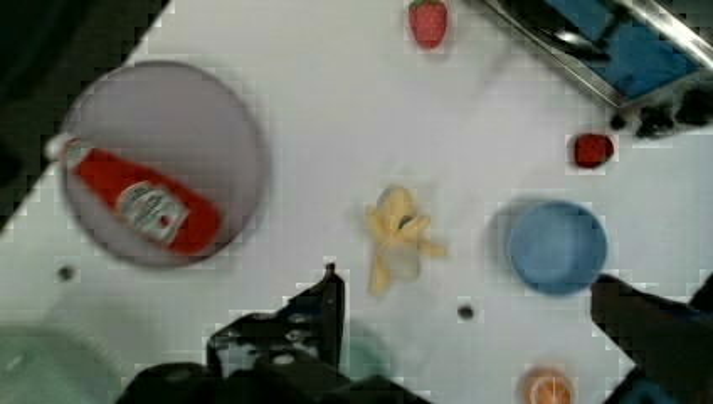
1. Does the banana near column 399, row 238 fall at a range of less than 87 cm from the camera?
yep
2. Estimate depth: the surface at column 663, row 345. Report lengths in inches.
Somewhere near 5.1 in.
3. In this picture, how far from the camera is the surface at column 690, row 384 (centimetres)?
That's 12.0 cm.
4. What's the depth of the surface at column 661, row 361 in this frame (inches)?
Maybe 5.2 in.
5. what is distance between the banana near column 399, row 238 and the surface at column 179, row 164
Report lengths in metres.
Estimated: 0.264 m.
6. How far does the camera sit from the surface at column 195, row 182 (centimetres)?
Somewhere near 58.6 cm.
